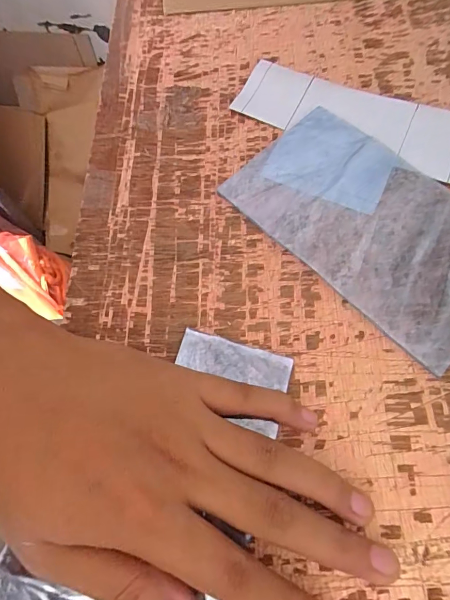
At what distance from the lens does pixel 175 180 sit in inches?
10.15

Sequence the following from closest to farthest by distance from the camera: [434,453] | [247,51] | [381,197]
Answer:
[434,453] → [381,197] → [247,51]

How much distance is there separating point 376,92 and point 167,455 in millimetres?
290

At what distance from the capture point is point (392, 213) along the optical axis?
23.7cm

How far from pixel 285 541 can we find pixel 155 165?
230 millimetres

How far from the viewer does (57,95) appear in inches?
43.75

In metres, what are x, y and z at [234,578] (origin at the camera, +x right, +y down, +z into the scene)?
(0.004, 0.106, 0.155)

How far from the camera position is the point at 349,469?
7.42 inches

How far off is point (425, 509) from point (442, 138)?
0.228 meters

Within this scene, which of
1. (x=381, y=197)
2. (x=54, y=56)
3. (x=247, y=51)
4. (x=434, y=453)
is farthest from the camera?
(x=54, y=56)

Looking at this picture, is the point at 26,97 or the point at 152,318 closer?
the point at 152,318

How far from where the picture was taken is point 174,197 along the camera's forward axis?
0.253 meters

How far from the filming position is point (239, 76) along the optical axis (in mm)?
292

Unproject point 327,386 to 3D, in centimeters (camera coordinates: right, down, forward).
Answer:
(5.4, 4.5, 20.2)

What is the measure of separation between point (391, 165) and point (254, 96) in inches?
4.48

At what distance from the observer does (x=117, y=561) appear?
6.19 inches

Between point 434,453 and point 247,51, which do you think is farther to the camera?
point 247,51

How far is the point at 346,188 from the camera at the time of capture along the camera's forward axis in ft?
0.799

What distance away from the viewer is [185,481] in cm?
16.3

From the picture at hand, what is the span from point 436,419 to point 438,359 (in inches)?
1.21

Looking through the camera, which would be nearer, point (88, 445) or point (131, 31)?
point (88, 445)

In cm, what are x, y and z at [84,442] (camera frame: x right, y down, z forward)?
(-5.5, 5.5, 15.7)

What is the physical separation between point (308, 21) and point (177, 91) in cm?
13.6
